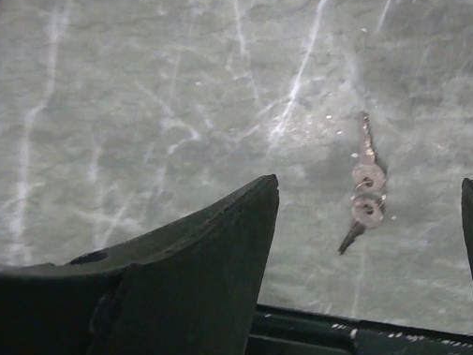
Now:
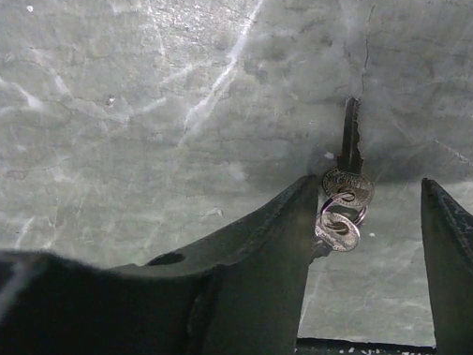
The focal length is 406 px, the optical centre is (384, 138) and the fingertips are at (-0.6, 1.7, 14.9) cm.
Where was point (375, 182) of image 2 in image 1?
[387, 173]
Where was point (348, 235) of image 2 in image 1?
[374, 214]
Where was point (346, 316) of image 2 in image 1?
[389, 297]
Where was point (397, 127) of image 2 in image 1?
[394, 131]
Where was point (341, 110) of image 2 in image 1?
[357, 123]
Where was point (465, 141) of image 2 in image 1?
[442, 137]
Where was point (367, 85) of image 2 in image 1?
[369, 104]
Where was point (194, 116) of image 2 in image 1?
[274, 135]
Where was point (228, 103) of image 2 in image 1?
[291, 125]
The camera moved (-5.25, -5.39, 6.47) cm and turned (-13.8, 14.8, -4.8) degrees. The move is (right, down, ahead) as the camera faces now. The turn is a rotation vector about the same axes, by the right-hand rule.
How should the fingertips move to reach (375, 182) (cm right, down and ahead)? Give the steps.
In image 1: (387, 173)
Lens distortion: small
Without the rotation = (387, 173) rotated by (13.8, -14.8, 4.8) degrees = (280, 69)
Parallax in y = 69 − 182 = -113 px
Pixels from centre = 69 − 138 = -69 px
Depth = (focal length × move down − pixels from centre × move ahead) ÷ parallax = (406 × (-5.39) − (-69) × 6.47) ÷ (-113) = (-2188.34 − (-446.43)) ÷ (-113) = -1741.91 ÷ (-113) = 15.4 cm
Right of the camera = (x − centre x) × depth ÷ focal length = (375 − 384) × 15.4 ÷ 406 = -0.3 cm
Down from the camera = (y − centre y) × depth ÷ focal length = (182 − 138) × 15.4 ÷ 406 = 1.7 cm
From the fingertips = (right, down, depth) − fingertips = (-0.3, 1.7, 15.4) − (-0.6, 1.7, 14.9) = (0.3, 0.0, 0.5) cm
Between the fingers? yes
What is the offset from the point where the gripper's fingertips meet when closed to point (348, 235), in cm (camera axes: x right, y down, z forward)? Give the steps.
In image 1: (374, 214)
Lens distortion: small
Without the rotation = (374, 214) rotated by (13.8, -14.8, 4.8) degrees = (264, 110)
Parallax in y = 110 − 235 = -125 px
Pixels from centre = 110 − 138 = -28 px
Depth = (focal length × move down − pixels from centre × move ahead) ÷ parallax = (406 × (-5.39) − (-28) × 6.47) ÷ (-125) = (-2188.34 − (-181.16)) ÷ (-125) = -2007.18 ÷ (-125) = 16.1 cm
Right of the camera = (x − centre x) × depth ÷ focal length = (348 − 384) × 16.1 ÷ 406 = -1.4 cm
Down from the camera = (y − centre y) × depth ÷ focal length = (235 − 138) × 16.1 ÷ 406 = 3.8 cm
From the fingertips = (right, down, depth) − fingertips = (-1.4, 3.8, 16.1) − (-0.6, 1.7, 14.9) = (-0.8, 2.1, 1.2) cm
Between the fingers? no
